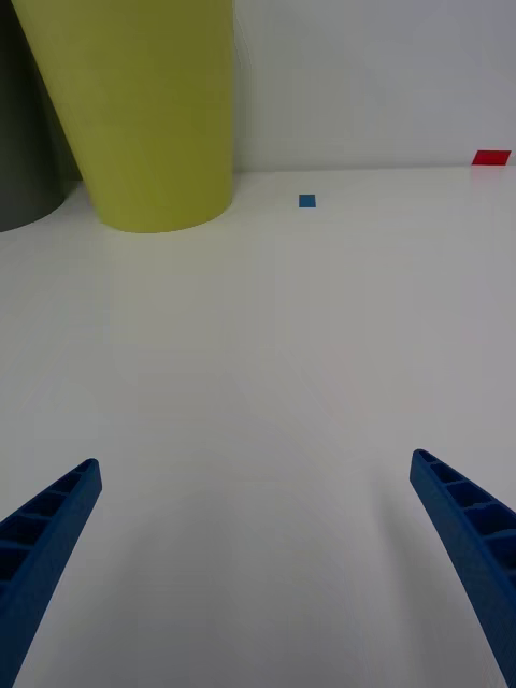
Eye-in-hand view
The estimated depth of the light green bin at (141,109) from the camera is 35.8 cm.
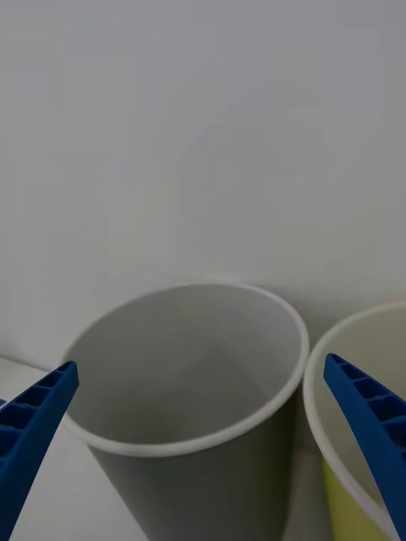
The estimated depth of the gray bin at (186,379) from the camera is 38.7 cm.
